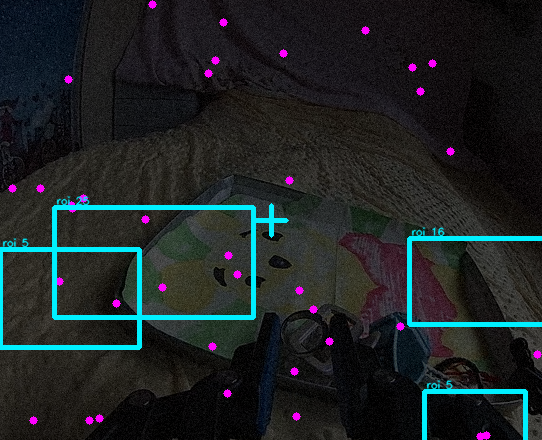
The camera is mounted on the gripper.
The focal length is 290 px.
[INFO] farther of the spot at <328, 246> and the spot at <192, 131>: spot at <192, 131>
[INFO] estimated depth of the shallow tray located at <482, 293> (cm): 27.2
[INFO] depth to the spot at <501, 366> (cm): 18.8
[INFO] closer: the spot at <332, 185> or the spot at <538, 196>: spot at <332, 185>
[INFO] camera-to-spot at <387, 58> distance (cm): 121.4
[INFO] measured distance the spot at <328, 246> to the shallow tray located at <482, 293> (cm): 20.5
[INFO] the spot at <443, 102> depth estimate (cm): 124.2
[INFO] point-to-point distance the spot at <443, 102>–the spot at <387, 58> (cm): 37.9
